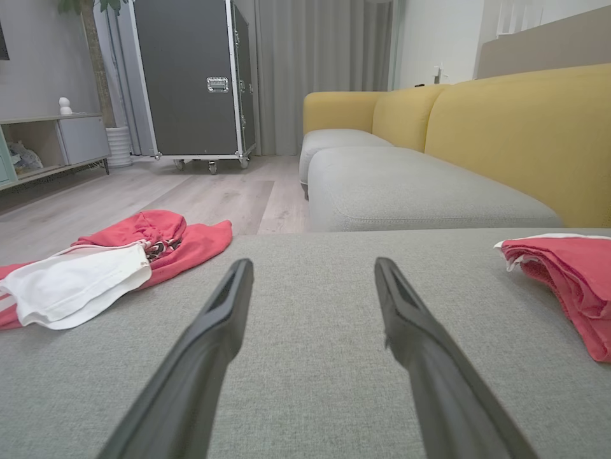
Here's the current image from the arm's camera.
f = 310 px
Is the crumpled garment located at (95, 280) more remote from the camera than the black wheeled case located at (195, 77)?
nope

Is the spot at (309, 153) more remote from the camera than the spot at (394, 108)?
nope

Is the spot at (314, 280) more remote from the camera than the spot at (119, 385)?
yep

